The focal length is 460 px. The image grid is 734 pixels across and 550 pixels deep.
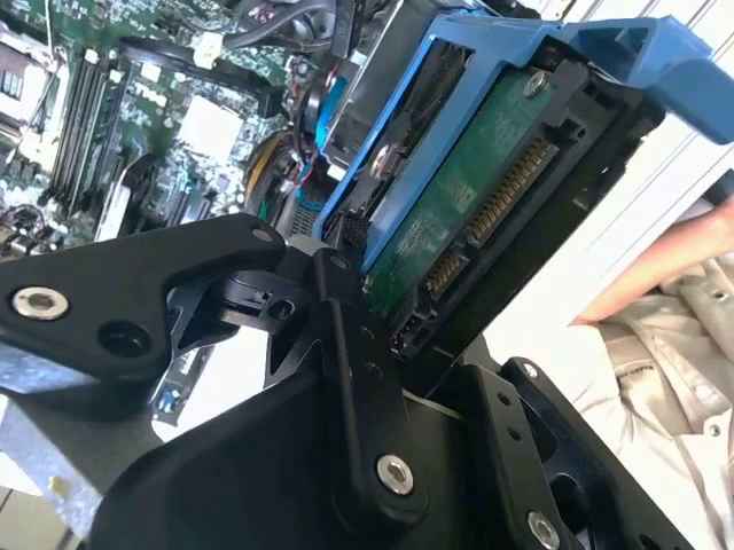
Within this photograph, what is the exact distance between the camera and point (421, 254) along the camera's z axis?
4.32 inches

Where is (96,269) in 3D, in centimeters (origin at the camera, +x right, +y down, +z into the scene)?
(-4.4, -0.1, 7.3)

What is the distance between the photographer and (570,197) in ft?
0.284

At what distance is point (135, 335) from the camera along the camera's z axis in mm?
68

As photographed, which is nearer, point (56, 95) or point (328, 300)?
point (328, 300)

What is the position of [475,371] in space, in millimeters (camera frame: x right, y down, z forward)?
(24, 22, 100)

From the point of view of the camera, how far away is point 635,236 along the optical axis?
0.482 meters

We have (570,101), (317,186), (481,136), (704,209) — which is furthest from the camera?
(704,209)

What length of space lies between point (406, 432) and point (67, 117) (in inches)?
17.16

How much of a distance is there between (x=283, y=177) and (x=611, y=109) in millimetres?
360

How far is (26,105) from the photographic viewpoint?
381 millimetres

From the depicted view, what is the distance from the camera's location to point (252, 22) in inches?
13.81

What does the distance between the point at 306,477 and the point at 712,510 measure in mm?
698

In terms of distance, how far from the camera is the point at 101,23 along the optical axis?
35.3cm

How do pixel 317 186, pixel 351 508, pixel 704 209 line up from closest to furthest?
pixel 351 508 < pixel 317 186 < pixel 704 209

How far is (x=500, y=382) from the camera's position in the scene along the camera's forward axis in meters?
0.099

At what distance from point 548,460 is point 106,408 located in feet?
0.294

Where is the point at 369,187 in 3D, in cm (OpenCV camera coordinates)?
(0.1, -3.0, 15.6)

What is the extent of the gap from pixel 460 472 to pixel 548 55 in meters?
0.086

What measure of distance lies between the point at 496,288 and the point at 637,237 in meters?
0.468

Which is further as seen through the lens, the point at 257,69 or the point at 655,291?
the point at 655,291

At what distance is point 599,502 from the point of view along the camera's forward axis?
8.8 centimetres

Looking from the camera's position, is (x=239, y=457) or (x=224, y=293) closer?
(x=239, y=457)
